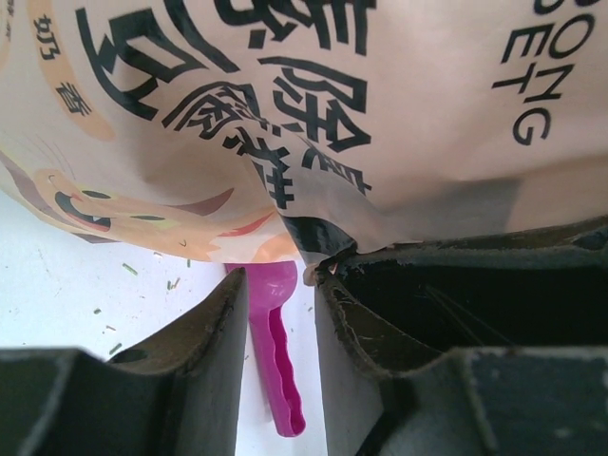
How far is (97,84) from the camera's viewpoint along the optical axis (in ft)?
0.296

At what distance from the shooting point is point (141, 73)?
0.084 m

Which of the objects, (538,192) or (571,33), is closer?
(571,33)

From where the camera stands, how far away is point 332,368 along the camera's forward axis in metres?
0.092

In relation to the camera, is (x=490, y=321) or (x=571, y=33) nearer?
(x=571, y=33)

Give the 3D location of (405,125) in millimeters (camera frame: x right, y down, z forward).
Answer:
(20, -20, 81)

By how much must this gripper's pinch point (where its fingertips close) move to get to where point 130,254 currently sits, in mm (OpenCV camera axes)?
(-106, -1, 113)

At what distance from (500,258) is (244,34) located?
68mm

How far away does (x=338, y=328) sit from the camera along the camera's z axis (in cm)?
9.2

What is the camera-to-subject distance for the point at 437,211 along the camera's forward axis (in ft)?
0.326

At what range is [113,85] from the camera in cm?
8.8

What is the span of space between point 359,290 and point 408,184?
0.139 feet

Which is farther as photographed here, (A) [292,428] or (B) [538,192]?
(A) [292,428]

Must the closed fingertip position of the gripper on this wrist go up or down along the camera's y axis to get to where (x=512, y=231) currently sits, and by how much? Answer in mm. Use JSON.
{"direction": "up", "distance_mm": 18}

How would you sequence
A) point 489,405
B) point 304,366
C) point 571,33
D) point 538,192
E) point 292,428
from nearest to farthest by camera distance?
point 489,405, point 571,33, point 538,192, point 292,428, point 304,366

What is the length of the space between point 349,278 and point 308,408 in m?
0.342

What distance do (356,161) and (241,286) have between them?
0.193 ft

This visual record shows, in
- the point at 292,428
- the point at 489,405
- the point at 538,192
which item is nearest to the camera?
the point at 489,405

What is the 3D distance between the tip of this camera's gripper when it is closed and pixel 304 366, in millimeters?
302

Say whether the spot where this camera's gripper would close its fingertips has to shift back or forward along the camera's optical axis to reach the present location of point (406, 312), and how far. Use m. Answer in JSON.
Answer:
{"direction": "back", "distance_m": 0.038}

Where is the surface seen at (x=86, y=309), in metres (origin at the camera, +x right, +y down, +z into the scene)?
(-0.129, 0.048, 0.235)

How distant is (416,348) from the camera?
79 millimetres

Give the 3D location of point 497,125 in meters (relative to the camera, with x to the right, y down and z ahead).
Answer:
(0.036, -0.019, 0.078)

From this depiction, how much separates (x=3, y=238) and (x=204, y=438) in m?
0.194

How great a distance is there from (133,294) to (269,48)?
0.755 feet

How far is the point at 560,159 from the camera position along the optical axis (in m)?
0.080

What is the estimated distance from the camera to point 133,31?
0.077m
